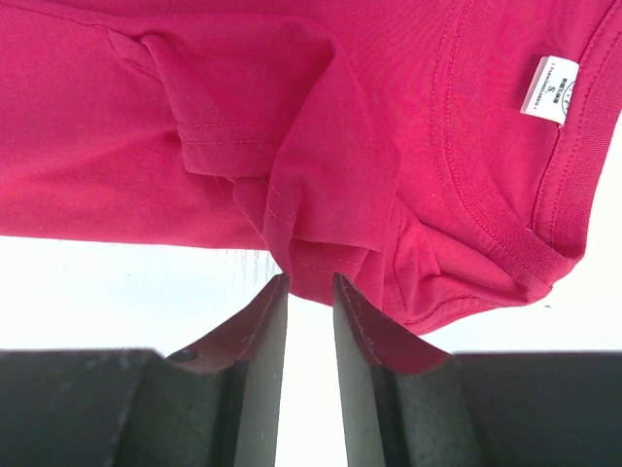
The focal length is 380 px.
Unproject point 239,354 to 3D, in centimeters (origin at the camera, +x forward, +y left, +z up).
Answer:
(7.5, 1.4, -2.3)

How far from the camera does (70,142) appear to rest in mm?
171

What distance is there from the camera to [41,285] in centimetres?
20.6

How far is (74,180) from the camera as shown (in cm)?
18.0

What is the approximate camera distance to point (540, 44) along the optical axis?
175 mm

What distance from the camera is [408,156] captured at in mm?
192

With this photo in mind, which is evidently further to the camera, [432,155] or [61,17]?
[432,155]

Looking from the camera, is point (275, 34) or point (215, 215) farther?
point (215, 215)

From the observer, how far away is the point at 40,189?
0.18 metres

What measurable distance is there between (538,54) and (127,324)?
10.16 inches

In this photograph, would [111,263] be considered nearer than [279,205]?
No

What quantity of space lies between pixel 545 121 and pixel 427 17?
0.257ft

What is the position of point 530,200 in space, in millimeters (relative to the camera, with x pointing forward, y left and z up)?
(208, -120, 21)

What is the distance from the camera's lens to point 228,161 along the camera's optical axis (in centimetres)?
16.2

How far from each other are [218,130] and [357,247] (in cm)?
7.6

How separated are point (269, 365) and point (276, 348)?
1.5 cm

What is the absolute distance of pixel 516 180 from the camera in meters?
0.20
